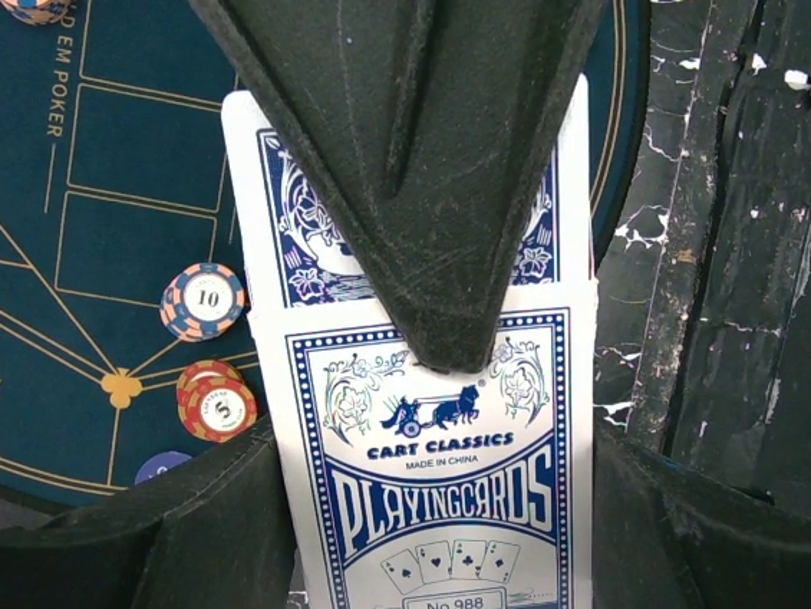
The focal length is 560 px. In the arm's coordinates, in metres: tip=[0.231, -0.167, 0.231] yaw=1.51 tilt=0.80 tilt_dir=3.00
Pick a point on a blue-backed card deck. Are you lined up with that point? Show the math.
Blue-backed card deck: at (438, 487)
Spot straight below the gripper: (441, 417)
Offset right in the picture: about -0.002 m
Offset up in the picture: about -0.009 m
Picture right, in the arm's axes = (cos(yaw), sin(yaw)) = (cos(1.51), sin(1.51)) = (0.061, 0.998)
Picture up, in the arm's axes = (-sin(yaw), cos(yaw)) = (-0.998, 0.061)
Move = offset right * picture right + offset up * picture up = -0.002 * (0.061, 0.998) + (-0.009) * (-0.998, 0.061) = (0.009, -0.003) m
Goal = tip + move = (0.231, -0.167) + (0.009, -0.003) = (0.240, -0.170) m
Length of the move = sqrt(0.009^2 + (-0.003)^2) = 0.009 m
Lined up (within 0.02 m)? 0.009 < 0.02, so yes
